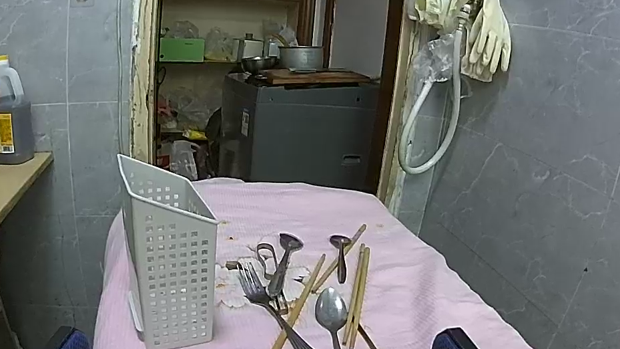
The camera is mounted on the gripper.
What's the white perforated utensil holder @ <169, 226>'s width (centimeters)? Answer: 7.5 cm
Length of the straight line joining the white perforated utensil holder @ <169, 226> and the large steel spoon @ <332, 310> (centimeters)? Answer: 21.3 cm
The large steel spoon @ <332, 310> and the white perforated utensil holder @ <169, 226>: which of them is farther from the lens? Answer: the large steel spoon
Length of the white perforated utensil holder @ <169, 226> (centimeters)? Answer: 18.2 cm
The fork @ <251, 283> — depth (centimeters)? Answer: 50.4 cm
